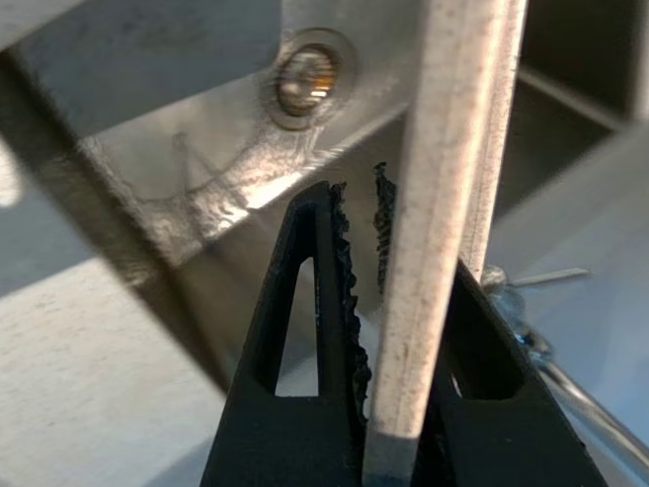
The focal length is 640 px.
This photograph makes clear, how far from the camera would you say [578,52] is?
678mm

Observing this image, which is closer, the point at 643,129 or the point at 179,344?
the point at 179,344

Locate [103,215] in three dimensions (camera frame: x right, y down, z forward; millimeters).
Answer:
(-210, -26, 593)

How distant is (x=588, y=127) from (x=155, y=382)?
1.705 feet

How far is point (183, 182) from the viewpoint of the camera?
2.176ft

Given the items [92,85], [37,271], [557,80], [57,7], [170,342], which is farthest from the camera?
[557,80]

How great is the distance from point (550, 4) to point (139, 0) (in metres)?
0.417

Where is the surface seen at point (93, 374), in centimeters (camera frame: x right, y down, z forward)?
(-16.5, 9.3, 44.9)

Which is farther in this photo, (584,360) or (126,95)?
(584,360)

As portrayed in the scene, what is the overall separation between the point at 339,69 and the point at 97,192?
288 millimetres

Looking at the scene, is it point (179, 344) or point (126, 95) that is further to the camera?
point (126, 95)

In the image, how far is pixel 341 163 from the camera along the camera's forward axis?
2.454 ft

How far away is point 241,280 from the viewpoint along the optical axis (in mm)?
693

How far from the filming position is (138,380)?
47.8 centimetres

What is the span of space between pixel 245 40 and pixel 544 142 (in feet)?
1.115

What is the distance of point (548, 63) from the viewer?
0.728 m

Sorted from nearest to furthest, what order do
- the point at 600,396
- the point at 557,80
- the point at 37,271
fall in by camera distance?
the point at 37,271 → the point at 600,396 → the point at 557,80

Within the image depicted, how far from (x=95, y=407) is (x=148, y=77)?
0.960 ft

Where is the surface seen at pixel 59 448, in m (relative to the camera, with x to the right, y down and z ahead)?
(-0.200, 0.154, 0.474)

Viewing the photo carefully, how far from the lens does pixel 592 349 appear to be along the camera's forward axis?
654mm

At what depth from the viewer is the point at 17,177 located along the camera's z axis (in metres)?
0.329

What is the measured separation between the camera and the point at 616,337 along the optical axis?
2.152 ft

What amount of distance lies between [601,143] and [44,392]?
58.3cm
